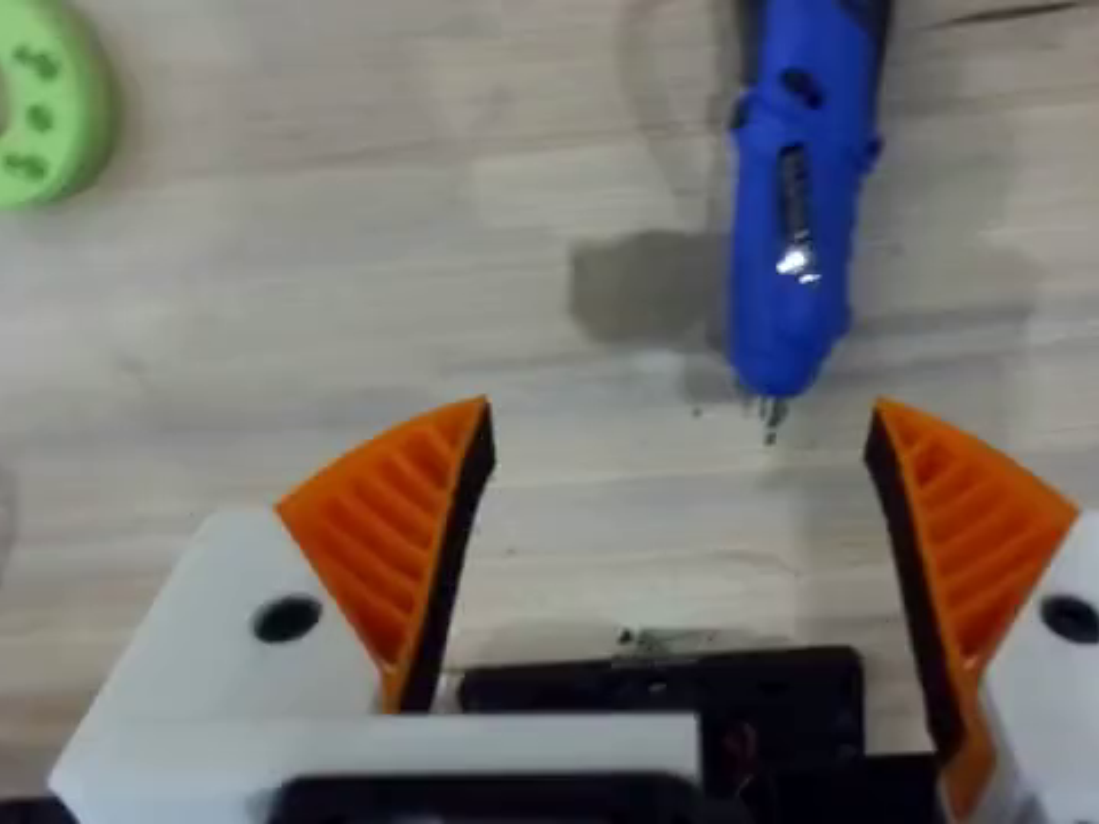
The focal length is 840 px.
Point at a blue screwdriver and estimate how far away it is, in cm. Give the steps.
Pixel: (802, 127)
Edge pixels: (736, 215), (855, 223)
Size in the image = sqrt((855 - 736)^2 + (223 - 215)^2) = 119 px
Physical size ≈ 4.3 cm
Depth = focal length * physical size / size in the image = 840 * 4.3 / 119 = 30.4 cm
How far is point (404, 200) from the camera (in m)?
0.343
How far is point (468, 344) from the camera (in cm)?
36.1
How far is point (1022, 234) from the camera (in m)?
0.337
